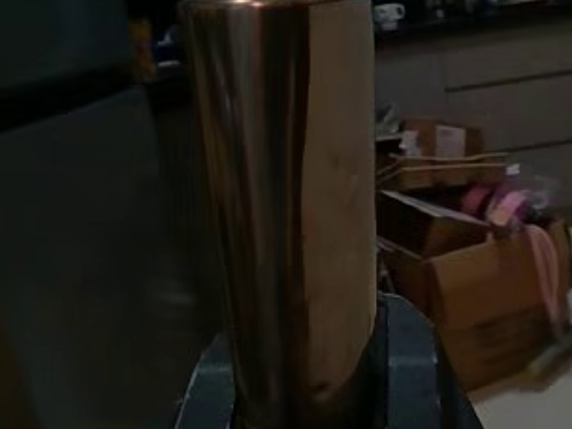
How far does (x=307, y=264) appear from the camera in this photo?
67 millimetres

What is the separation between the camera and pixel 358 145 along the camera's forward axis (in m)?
0.068

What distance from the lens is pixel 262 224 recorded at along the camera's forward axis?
0.066m

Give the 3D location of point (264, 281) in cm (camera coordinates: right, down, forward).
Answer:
(-0.2, 0.6, 6.8)

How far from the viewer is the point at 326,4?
0.063m

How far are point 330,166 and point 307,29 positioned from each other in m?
0.012

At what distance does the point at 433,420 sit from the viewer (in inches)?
2.77

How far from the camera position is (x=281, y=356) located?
7.0 cm

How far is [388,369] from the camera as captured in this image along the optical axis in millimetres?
76

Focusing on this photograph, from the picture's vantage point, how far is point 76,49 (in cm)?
88.0

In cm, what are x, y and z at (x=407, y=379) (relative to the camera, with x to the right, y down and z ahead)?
(1.2, 1.6, 7.5)

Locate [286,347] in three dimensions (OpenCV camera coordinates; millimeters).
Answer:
(0, 12, 70)

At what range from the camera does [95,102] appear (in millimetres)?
905
